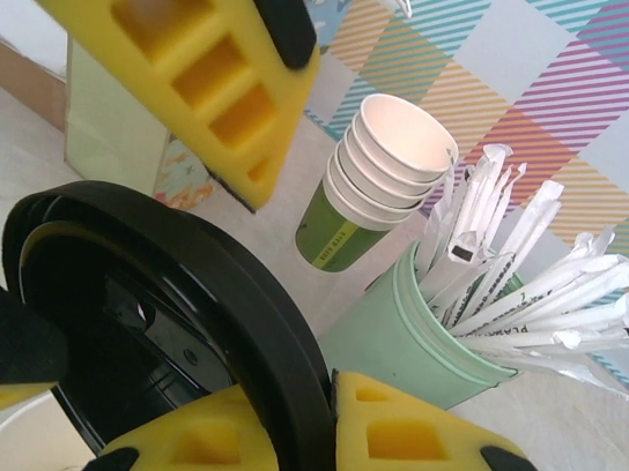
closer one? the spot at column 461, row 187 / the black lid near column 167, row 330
the black lid near column 167, row 330
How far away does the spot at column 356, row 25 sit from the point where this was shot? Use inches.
22.3 in
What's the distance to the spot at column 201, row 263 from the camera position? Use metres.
0.065 m
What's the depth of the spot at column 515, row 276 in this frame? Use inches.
12.9 in
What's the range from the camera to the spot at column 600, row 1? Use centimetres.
43.3 cm
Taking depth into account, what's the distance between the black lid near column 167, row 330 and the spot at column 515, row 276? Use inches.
11.0 in
